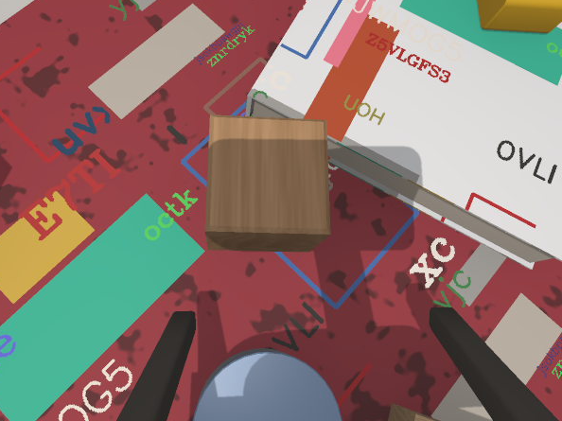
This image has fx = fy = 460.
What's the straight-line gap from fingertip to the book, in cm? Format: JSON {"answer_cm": 9.4}
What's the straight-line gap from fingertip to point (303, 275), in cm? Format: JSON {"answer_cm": 3.7}
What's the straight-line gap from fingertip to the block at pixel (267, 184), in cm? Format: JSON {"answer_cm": 4.1}
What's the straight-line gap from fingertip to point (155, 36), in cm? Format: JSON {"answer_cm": 13.1}
